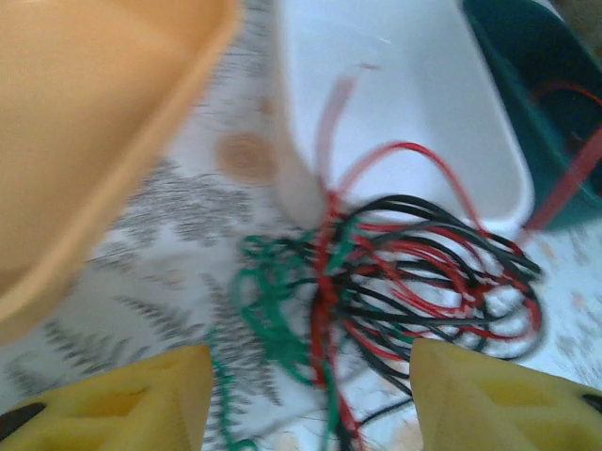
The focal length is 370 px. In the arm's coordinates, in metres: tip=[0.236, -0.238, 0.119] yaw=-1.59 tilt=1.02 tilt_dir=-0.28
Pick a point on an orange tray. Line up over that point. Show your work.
Orange tray: pixel (103, 77)
Where the gripper would land: (229, 393)
Gap right in the picture: about -0.096 m
Gap up in the picture: about 0.173 m
Picture right, in the arm's axes = (cos(yaw), sin(yaw)) = (cos(-1.59), sin(-1.59)) = (-0.019, -1.000)
Picture up, in the arm's axes = (-sin(yaw), cos(yaw)) = (1.000, -0.019)
Move = gap right * picture right + gap up * picture up = -0.096 * (-0.019, -1.000) + 0.173 * (1.000, -0.019) = (0.175, 0.093) m
Goal = tip + move = (0.236, -0.238) + (0.175, 0.093) = (0.411, -0.145) m
Distance to move = sqrt(0.175^2 + 0.093^2) = 0.198 m
Lined up before the move (within 0.02 m)? 0.198 >= 0.02, so no
